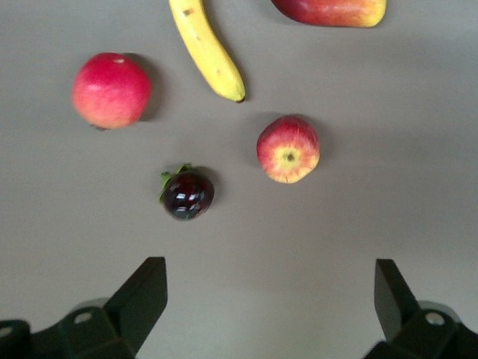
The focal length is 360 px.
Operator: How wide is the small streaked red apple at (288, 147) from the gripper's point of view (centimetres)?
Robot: 7.1 centimetres
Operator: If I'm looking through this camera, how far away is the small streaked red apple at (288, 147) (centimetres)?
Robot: 37.3 centimetres
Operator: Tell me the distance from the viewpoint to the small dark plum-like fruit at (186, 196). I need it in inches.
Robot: 16.2 inches
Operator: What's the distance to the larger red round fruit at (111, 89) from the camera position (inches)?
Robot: 14.0 inches
